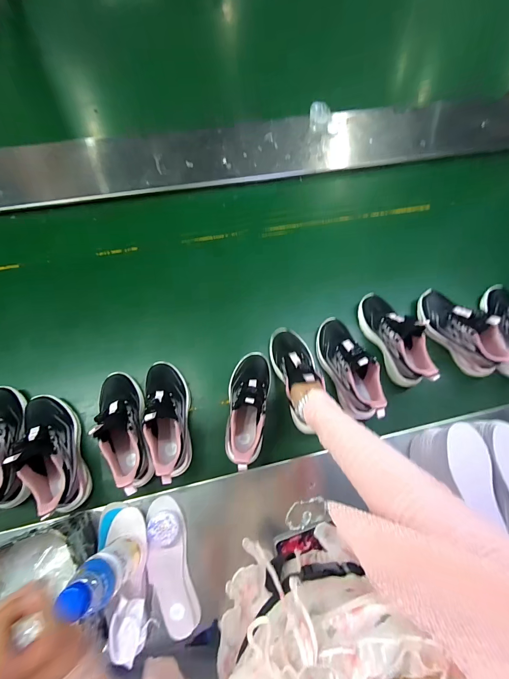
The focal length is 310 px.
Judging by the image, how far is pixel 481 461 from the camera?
0.564 m

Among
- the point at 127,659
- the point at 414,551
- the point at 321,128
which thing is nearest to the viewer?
the point at 414,551

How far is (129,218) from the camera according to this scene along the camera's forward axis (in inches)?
33.82

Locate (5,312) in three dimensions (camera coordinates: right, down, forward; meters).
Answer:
(-0.703, -0.077, 0.865)

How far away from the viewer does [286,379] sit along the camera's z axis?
0.663 meters

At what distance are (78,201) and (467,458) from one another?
3.671 ft

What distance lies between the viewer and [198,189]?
2.995 ft

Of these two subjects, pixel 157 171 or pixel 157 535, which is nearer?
pixel 157 535

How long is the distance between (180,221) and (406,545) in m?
0.865

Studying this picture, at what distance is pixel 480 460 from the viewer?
56.4 centimetres

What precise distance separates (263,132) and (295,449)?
982mm

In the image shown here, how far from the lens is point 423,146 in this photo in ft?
3.431

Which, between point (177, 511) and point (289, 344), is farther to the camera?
point (289, 344)

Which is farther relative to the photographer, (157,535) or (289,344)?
(289,344)

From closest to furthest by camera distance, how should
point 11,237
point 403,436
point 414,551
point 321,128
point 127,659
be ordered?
point 414,551, point 127,659, point 403,436, point 11,237, point 321,128

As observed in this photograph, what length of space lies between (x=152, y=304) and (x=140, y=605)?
64.2cm

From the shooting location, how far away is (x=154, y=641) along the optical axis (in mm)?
541

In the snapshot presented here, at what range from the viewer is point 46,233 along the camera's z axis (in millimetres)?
859

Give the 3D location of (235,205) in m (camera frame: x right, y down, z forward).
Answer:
(-0.058, -0.400, 0.912)

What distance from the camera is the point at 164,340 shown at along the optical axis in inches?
33.27

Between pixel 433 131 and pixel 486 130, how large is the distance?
0.664ft

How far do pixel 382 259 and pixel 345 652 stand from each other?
98.2 cm

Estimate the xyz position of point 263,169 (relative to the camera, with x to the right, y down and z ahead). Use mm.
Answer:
(28, -523, 945)
